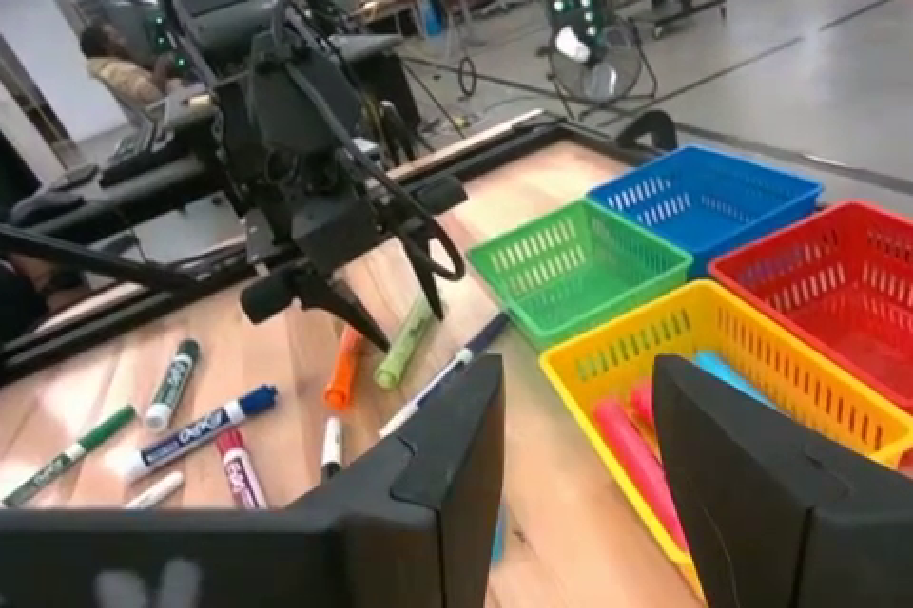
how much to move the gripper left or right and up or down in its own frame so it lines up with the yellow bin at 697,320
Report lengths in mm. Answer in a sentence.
The in-plane displacement from the gripper axis to the yellow bin at 697,320 amounts to 95 millimeters right and 101 millimeters down.
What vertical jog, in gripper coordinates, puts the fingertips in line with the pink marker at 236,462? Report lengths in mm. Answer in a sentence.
The gripper's vertical error to the pink marker at 236,462, expressed in its own frame, is 212 millimeters down.
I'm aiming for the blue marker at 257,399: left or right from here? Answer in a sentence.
Relative to my fingers, the blue marker at 257,399 is on my left.
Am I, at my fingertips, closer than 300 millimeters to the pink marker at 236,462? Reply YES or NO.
NO
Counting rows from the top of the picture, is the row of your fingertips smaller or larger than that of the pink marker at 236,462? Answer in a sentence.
The row number is smaller for the fingertips.
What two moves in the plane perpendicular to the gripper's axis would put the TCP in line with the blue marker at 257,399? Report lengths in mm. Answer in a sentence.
The sideways and vertical offset from the gripper's axis to the blue marker at 257,399 is 215 millimeters left and 208 millimeters down.
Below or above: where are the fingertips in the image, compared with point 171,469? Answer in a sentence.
The fingertips appear above point 171,469 in the image.
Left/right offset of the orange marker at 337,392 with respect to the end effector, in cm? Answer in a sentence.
Measured left/right from the fingertips, the orange marker at 337,392 sits 14.6 centimeters left.
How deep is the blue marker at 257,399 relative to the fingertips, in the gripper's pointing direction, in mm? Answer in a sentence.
Depth-wise, along the approach, the blue marker at 257,399 lies in front of the fingers by 317 millimeters.
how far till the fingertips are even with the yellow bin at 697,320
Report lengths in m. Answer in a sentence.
Projected onto the approach axis, the distance from the fingertips to the yellow bin at 697,320 comes to 0.237 meters.
